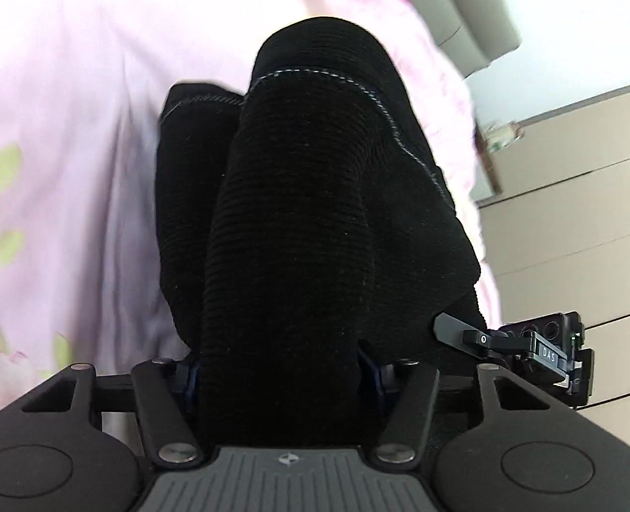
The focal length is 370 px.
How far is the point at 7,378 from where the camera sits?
9.7 centimetres

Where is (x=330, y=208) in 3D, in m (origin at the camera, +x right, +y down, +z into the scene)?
(0.004, -0.013, 0.096)

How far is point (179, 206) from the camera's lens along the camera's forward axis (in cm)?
15.1

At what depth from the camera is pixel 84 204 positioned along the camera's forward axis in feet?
0.469

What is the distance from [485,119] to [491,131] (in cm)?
8.8

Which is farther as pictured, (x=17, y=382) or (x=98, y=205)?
(x=98, y=205)

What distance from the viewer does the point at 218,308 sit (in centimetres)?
9.6

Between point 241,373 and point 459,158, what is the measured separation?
43.41 inches

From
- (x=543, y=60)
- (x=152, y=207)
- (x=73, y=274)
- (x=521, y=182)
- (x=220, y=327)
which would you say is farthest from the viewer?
(x=521, y=182)

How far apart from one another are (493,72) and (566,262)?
1009mm

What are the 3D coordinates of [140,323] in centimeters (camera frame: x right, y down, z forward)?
(-8.3, 3.3, 15.9)

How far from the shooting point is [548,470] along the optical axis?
0.049 m

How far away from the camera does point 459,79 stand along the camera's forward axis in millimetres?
1091

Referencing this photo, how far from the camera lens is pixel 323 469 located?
0.184 ft

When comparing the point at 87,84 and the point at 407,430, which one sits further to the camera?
the point at 87,84

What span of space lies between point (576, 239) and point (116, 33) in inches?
80.14

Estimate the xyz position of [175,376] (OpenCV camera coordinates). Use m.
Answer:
(-0.039, 0.034, 0.094)

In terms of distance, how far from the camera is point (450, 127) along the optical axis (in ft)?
3.282

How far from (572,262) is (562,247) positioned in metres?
0.094

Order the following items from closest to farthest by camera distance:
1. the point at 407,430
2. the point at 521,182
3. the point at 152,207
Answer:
the point at 407,430, the point at 152,207, the point at 521,182

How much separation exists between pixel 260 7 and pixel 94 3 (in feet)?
0.722

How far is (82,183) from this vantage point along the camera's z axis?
14.3 cm

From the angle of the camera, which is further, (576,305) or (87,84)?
(576,305)
